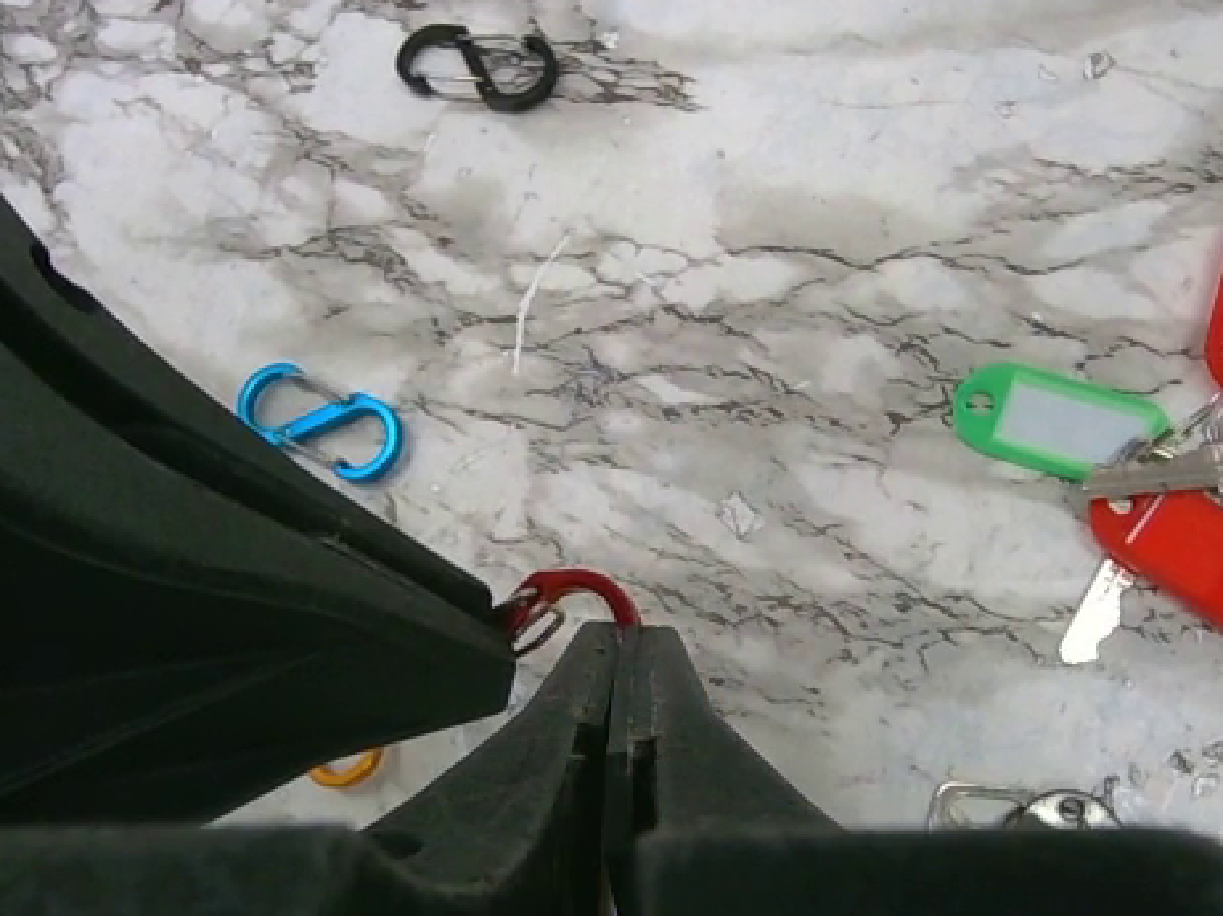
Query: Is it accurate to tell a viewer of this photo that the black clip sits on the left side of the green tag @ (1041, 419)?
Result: yes
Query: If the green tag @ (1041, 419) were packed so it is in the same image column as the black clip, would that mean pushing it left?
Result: yes
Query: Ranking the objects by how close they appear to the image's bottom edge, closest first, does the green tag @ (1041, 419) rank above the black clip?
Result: yes
